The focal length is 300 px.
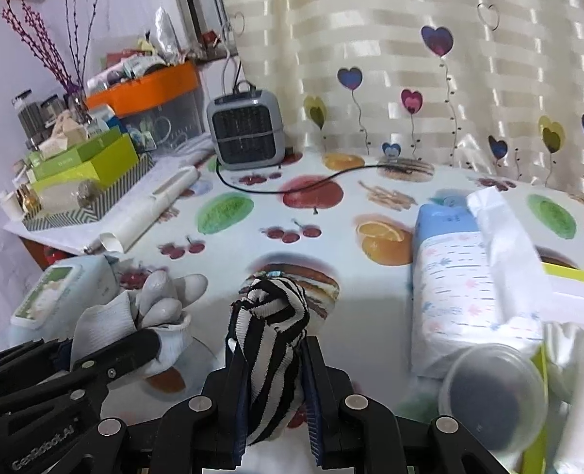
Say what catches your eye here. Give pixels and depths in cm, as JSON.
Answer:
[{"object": "blue tissue pack", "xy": [450, 285], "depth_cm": 17.1}, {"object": "round lidded tub", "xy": [494, 391], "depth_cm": 11.8}]

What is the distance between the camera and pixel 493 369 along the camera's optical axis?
127 mm

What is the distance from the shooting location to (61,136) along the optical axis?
0.473 metres

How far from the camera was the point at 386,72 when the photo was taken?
47.7 centimetres

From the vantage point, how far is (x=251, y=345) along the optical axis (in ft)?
0.321

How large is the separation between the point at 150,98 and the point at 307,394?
676mm

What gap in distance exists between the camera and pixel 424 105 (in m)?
0.497

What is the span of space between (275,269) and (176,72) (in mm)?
567

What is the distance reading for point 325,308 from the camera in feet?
0.830

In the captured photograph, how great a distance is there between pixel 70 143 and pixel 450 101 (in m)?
0.787

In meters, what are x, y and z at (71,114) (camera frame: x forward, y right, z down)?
(0.677, -0.664, -0.406)

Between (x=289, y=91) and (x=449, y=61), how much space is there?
32.7cm

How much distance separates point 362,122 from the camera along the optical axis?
0.543m

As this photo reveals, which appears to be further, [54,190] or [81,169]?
[81,169]

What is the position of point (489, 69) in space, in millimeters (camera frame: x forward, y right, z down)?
(388, 357, -314)

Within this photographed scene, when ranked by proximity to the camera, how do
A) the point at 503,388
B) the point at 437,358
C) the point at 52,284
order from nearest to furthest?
the point at 503,388 < the point at 437,358 < the point at 52,284

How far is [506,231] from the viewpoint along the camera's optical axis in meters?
0.179

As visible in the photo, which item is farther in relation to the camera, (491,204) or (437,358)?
(491,204)
